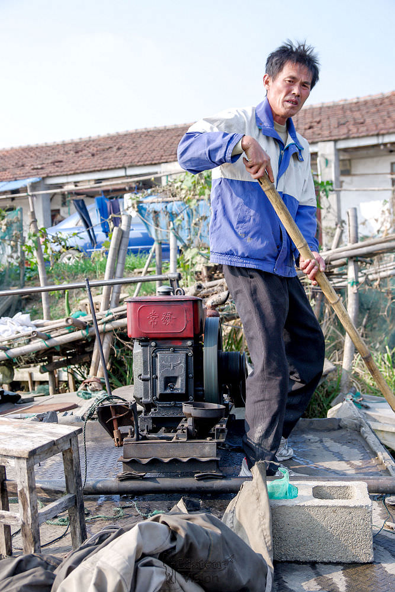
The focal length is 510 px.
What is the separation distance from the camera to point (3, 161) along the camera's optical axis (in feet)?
59.5

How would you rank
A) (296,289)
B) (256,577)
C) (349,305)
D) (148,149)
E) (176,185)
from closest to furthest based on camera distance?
1. (256,577)
2. (296,289)
3. (349,305)
4. (176,185)
5. (148,149)

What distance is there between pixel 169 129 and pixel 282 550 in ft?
56.1

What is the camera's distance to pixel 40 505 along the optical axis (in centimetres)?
274

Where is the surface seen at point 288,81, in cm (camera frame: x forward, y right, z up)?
(280, 50, 117)

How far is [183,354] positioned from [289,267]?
0.77 meters

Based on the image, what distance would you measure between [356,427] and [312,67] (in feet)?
8.10

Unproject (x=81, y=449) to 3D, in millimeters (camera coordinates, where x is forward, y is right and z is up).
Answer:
(3594, -811, -1070)

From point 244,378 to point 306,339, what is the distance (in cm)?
47

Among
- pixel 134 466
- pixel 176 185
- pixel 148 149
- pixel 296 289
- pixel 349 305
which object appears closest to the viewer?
pixel 134 466

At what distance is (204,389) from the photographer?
301 cm

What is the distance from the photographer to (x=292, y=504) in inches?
82.4

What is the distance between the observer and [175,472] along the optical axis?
2.57 metres

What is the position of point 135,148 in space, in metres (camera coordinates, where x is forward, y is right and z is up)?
(15.84, -1.92, 4.53)

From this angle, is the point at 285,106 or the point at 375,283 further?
the point at 375,283

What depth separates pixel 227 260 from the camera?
2791 millimetres

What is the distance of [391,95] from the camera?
15312mm

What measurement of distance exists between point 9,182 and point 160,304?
14.7 meters

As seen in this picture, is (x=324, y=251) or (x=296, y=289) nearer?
(x=296, y=289)

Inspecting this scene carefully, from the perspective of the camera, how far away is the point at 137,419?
110 inches

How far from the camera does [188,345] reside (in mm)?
2938

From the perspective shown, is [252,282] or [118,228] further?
[118,228]

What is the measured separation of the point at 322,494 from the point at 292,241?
130 cm
